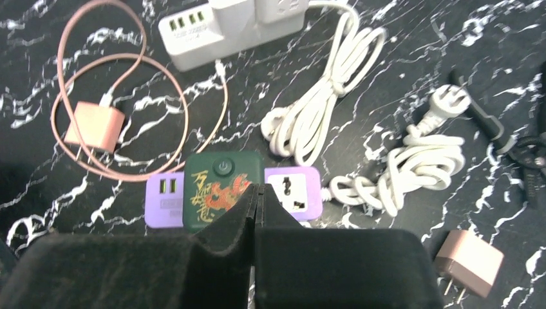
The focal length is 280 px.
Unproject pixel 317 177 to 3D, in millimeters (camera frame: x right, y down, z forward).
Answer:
(40, 19, 255)

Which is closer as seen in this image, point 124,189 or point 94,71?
point 124,189

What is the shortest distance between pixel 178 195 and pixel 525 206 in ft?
1.13

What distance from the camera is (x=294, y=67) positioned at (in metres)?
0.32

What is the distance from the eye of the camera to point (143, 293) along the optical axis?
1.18 inches

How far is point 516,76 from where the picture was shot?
0.32 m

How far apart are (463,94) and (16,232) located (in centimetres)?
45.1

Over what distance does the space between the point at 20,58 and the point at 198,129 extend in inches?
8.94

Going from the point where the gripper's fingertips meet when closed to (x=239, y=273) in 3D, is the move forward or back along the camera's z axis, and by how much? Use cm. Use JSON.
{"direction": "back", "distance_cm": 6.7}

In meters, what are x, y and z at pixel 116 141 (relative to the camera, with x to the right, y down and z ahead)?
(-0.163, -0.016, 0.288)

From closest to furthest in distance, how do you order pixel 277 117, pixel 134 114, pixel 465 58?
pixel 277 117, pixel 134 114, pixel 465 58

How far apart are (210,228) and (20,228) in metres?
0.30

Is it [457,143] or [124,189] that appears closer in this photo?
[457,143]

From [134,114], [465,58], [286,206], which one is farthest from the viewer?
[465,58]

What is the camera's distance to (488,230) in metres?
0.28

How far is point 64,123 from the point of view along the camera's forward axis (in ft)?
0.98

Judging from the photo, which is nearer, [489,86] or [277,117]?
[277,117]

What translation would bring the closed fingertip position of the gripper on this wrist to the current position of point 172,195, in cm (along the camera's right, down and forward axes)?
(-8.2, 1.6, 10.0)

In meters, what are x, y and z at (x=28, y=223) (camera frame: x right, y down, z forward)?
(-0.241, 0.065, 0.271)

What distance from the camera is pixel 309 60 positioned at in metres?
0.32

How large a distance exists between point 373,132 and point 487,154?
123 mm

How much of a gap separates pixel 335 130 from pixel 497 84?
198mm

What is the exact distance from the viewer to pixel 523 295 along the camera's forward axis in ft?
0.85

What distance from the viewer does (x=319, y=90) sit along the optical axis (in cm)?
27.5

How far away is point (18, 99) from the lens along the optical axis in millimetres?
305

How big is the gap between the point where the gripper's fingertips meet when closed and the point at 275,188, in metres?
0.10

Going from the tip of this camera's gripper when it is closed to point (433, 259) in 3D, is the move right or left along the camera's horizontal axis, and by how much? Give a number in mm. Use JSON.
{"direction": "right", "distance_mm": 26}
